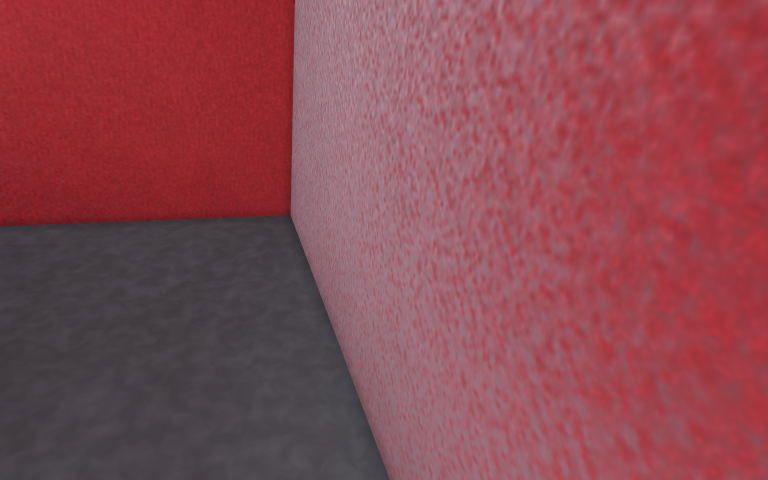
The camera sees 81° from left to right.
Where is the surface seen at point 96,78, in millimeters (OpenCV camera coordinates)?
(-840, -472, 1326)

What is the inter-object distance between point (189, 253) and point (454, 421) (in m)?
1.106

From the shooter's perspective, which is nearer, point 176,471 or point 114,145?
point 176,471

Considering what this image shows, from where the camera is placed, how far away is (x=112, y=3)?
4.125ft

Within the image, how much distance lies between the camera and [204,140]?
1.504 m

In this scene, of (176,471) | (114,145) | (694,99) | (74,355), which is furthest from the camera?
(114,145)

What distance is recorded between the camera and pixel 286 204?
170.6 centimetres

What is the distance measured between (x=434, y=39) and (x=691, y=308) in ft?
1.385

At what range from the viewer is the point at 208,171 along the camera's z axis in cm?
155.6

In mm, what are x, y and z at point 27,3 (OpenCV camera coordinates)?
(-942, -625, 1199)

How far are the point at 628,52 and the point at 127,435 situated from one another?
0.954 meters

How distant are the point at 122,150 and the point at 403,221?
117.2cm

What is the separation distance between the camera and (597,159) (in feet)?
1.082

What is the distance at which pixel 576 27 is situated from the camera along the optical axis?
341 mm

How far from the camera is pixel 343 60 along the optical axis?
3.067ft

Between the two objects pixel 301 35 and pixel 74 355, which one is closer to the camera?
pixel 74 355

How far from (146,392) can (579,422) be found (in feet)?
2.831

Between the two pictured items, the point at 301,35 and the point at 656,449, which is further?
the point at 301,35

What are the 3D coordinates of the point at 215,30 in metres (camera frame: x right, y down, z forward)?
(-0.508, -0.632, 1.368)

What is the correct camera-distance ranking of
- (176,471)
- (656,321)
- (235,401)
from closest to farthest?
(656,321) < (176,471) < (235,401)

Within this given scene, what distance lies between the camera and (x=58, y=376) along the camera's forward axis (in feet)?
3.053

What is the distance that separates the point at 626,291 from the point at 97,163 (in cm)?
157.4

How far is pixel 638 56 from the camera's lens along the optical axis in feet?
0.963
